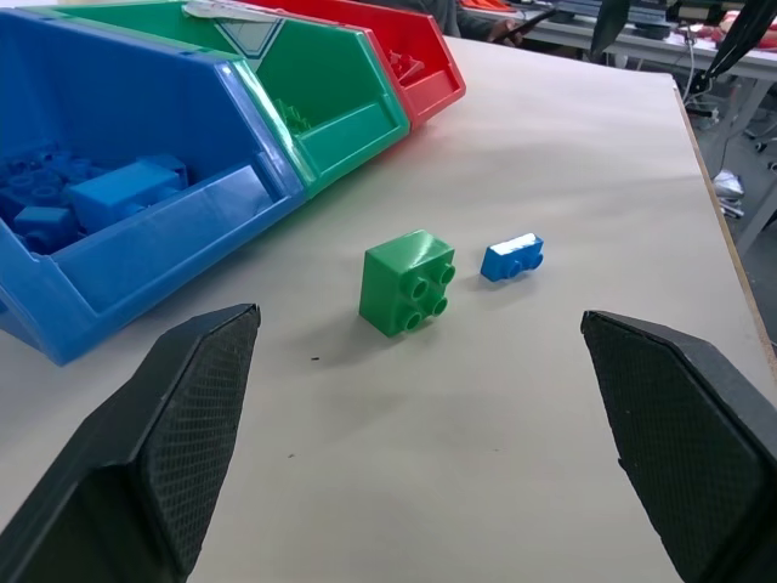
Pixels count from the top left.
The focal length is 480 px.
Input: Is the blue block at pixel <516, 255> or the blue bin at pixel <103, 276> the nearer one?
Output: From the camera's viewpoint, the closer of the blue block at pixel <516, 255> and the blue bin at pixel <103, 276> is the blue bin.
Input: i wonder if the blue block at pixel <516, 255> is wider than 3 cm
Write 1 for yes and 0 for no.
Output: 0
